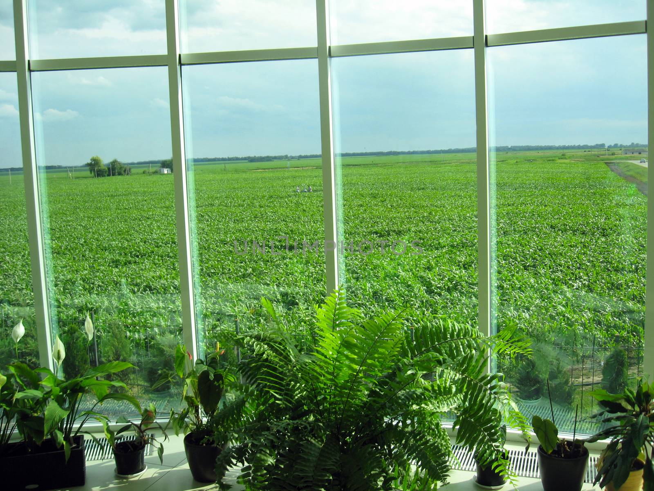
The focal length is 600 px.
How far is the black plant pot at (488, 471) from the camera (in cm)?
317.6
